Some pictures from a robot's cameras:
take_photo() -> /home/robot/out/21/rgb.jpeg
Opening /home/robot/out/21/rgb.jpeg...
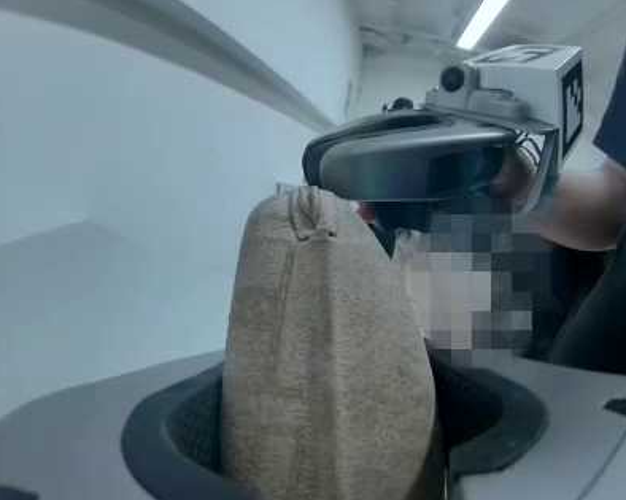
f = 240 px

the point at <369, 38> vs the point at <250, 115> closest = point at <250, 115>
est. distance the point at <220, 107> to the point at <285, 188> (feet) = 3.7
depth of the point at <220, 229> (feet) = 4.9
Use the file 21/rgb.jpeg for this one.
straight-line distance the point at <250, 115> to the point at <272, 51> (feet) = 1.4
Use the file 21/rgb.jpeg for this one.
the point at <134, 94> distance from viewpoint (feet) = 2.2
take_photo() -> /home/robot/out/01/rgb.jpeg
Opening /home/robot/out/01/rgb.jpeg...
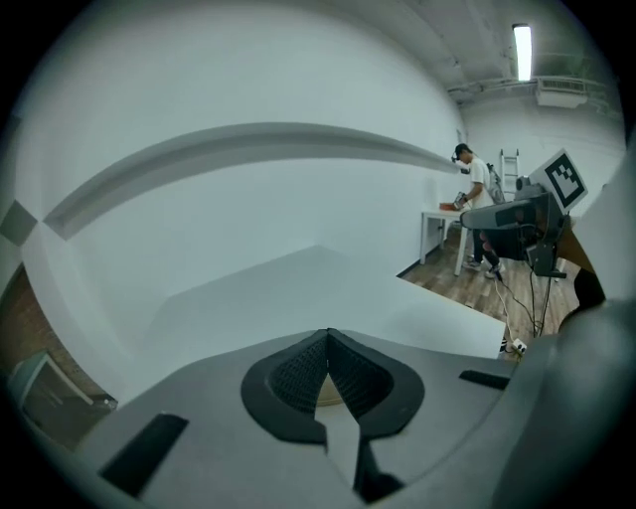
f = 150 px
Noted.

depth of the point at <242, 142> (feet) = 2.2
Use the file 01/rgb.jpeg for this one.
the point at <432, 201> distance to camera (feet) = 6.3
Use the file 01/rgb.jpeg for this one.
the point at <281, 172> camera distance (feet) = 2.8
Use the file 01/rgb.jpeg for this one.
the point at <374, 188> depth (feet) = 4.1
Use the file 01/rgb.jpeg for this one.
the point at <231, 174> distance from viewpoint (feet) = 2.3
